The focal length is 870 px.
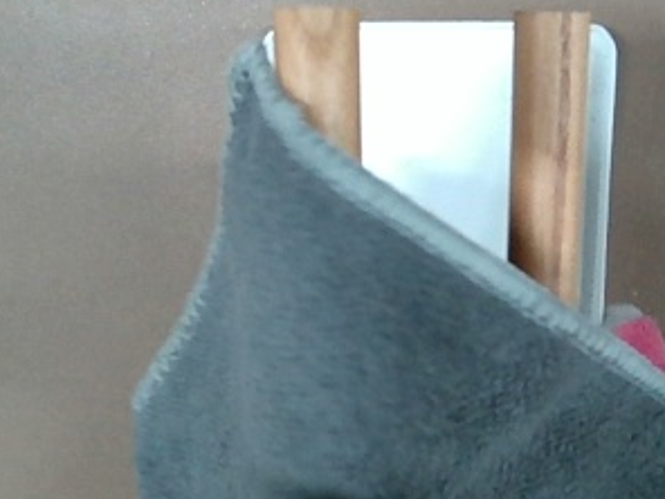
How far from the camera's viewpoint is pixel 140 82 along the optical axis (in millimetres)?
282

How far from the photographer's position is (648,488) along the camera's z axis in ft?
0.550

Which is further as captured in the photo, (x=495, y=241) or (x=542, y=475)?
(x=495, y=241)

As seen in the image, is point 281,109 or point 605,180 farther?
point 605,180

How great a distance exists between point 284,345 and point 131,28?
16.4cm

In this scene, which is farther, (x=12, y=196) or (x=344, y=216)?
(x=12, y=196)

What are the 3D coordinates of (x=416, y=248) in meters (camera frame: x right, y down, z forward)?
(0.014, 0.000, 0.140)

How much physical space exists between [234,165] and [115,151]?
0.149 meters

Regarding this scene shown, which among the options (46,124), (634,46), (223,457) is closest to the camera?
(223,457)

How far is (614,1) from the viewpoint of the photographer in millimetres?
254

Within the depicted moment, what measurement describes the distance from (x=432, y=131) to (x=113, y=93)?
0.102 metres

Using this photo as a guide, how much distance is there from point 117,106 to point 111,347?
8.1 cm

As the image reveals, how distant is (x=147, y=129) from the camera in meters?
0.285

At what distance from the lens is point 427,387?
14.5 centimetres

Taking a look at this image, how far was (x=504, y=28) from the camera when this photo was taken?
0.256 metres

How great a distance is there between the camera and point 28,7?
282mm

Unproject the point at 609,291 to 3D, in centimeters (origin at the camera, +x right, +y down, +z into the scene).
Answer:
(9.0, 1.3, 27.4)

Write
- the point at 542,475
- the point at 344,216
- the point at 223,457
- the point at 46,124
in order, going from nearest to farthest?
1. the point at 344,216
2. the point at 542,475
3. the point at 223,457
4. the point at 46,124

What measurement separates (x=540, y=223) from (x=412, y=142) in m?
0.103

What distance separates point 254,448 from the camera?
0.525 ft

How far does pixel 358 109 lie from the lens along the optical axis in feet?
0.498

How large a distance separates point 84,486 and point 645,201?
21.8 cm

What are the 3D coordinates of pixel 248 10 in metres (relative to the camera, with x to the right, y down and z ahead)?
(-0.025, -0.073, 0.271)
